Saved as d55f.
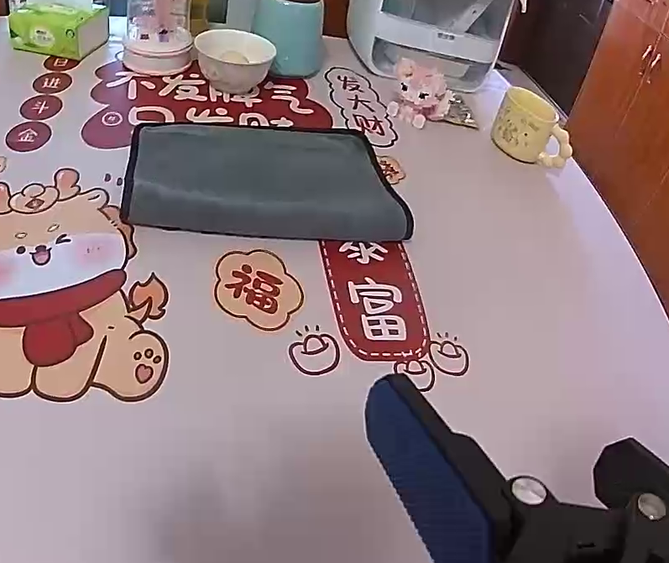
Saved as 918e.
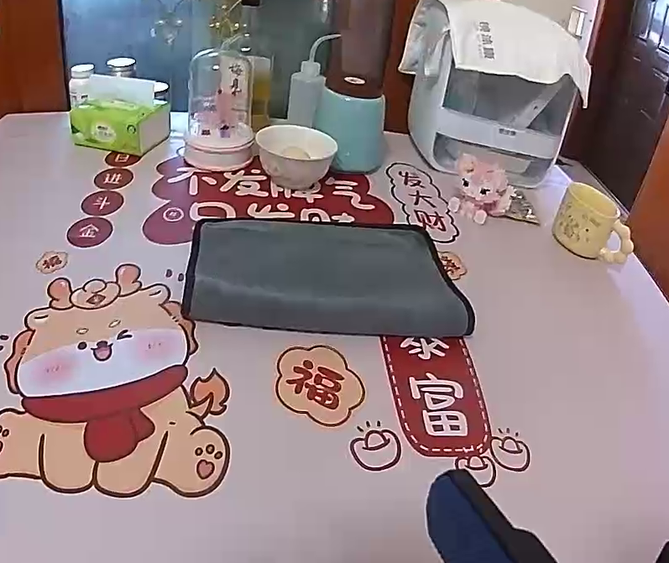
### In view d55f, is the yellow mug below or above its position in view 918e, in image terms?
Above

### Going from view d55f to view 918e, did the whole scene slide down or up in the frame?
Down

